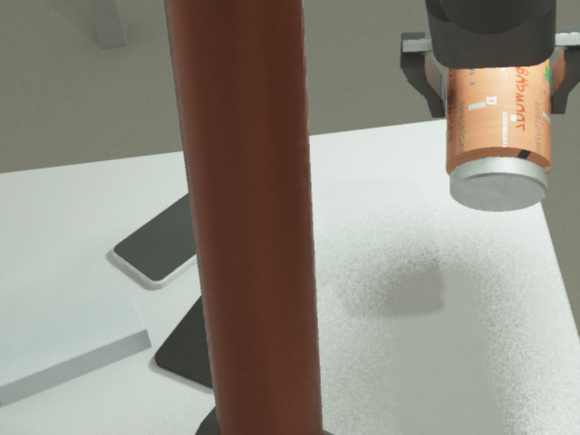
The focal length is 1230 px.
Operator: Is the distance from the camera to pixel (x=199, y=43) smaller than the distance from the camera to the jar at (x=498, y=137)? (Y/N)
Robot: Y
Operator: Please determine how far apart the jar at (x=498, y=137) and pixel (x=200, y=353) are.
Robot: roughly 12.5 inches
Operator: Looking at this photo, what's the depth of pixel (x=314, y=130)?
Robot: roughly 93.8 inches
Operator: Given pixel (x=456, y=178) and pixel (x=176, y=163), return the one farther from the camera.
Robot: pixel (x=176, y=163)
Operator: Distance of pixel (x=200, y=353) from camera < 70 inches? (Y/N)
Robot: Y
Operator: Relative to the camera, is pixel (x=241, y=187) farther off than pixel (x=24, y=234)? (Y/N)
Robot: N
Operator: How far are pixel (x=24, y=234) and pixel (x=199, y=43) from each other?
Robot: roughly 24.9 inches
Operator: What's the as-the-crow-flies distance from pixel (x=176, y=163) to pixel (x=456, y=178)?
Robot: roughly 15.8 inches
